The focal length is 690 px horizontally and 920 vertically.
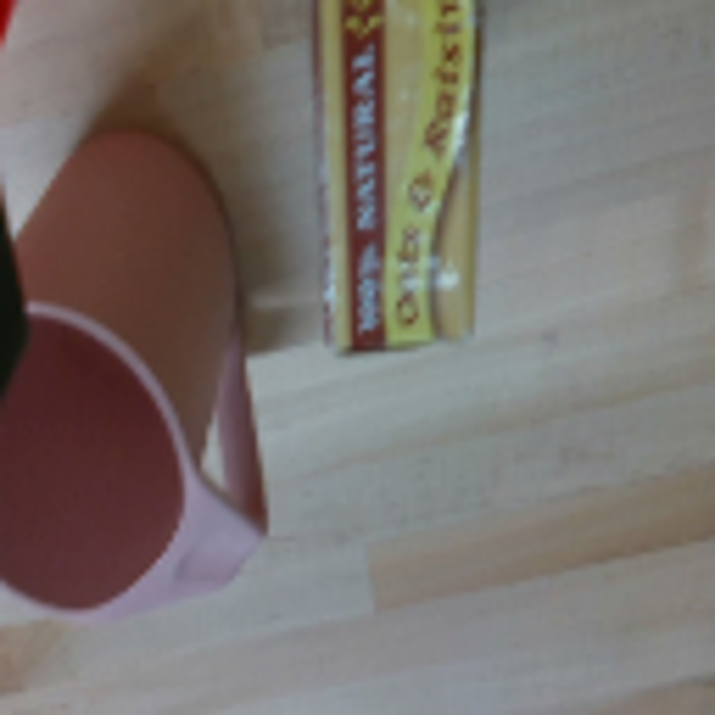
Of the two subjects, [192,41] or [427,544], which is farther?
[427,544]

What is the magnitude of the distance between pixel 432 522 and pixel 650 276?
12.9 centimetres

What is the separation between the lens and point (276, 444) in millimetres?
317

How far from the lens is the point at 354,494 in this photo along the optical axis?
32.8 cm

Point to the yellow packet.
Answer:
(399,170)

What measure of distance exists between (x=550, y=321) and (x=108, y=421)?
18.2 cm

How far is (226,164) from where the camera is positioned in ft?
0.867

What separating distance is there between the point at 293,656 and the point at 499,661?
0.110m

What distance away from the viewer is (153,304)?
20.8 cm

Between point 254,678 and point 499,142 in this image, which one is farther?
point 254,678

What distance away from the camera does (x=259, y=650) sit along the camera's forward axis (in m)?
0.367

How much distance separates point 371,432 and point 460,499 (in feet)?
0.169

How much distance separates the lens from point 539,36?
0.244 m

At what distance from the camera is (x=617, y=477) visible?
1.056ft

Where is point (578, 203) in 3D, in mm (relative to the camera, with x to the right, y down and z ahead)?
(85, -44, 269)

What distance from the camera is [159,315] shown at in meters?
0.208

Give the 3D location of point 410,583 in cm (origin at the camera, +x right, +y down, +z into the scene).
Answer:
(2.6, 8.6, 34.9)
